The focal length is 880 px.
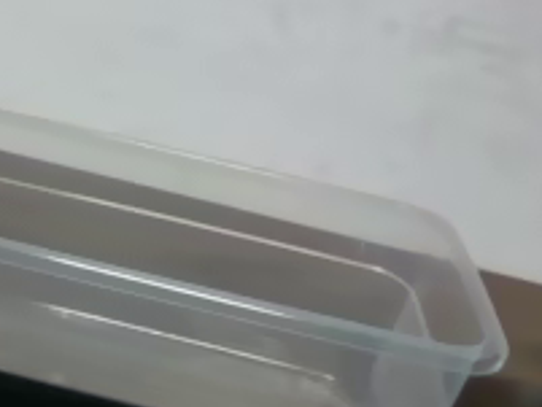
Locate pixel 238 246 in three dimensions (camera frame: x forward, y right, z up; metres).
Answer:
(0.437, -0.017, -0.021)

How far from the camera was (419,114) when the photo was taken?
24.28 inches

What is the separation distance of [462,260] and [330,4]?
0.247m

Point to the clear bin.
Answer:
(76, 254)

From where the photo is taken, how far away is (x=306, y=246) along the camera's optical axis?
0.433 metres

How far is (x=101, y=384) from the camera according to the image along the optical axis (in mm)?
350

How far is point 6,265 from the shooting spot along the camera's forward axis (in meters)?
0.322

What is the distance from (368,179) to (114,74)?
187 mm

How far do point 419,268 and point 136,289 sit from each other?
6.00 inches

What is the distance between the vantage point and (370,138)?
2.046ft

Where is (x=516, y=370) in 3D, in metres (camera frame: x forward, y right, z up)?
(0.534, 0.134, -0.096)

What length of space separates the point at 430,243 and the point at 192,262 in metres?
0.110

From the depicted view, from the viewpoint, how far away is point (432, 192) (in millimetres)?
638

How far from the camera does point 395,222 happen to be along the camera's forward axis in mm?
424

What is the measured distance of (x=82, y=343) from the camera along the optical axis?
0.340m
